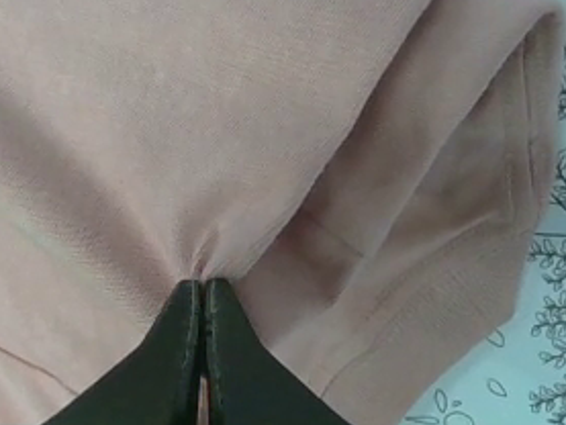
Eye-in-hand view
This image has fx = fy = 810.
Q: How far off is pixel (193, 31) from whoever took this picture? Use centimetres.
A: 19.9 cm
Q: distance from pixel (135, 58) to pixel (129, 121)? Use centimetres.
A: 1.7 cm
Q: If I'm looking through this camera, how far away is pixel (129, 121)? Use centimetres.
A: 19.7 cm
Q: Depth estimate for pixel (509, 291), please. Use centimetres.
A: 21.6 cm
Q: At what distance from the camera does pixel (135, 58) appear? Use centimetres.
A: 20.1 cm
